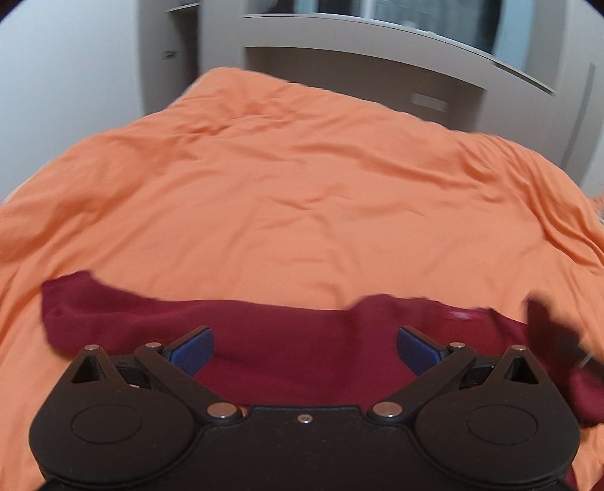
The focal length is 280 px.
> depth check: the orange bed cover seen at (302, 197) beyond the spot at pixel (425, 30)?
No.
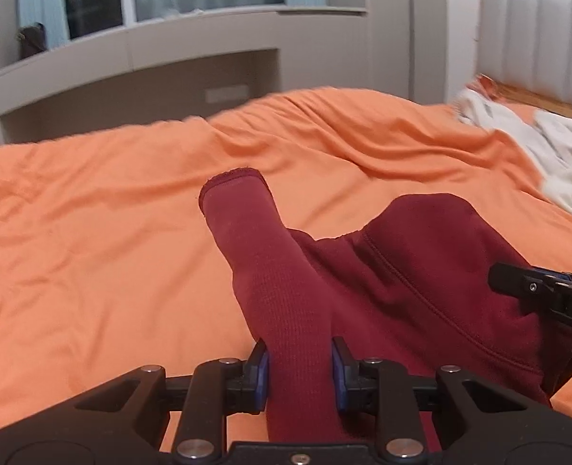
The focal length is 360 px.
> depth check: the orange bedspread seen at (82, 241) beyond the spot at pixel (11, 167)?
No.
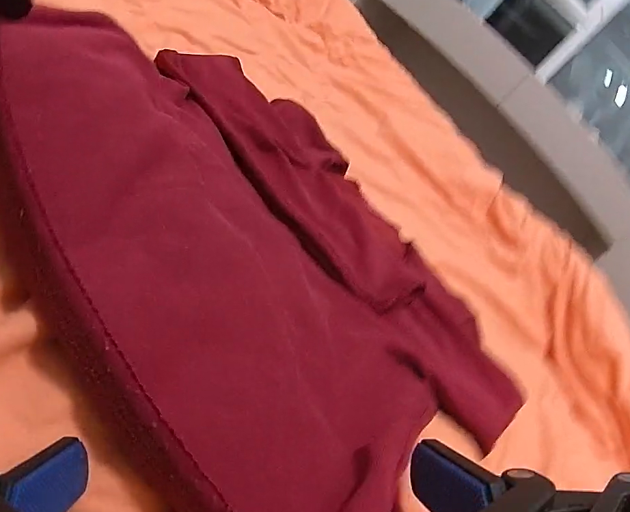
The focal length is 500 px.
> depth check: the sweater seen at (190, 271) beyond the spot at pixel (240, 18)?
No.
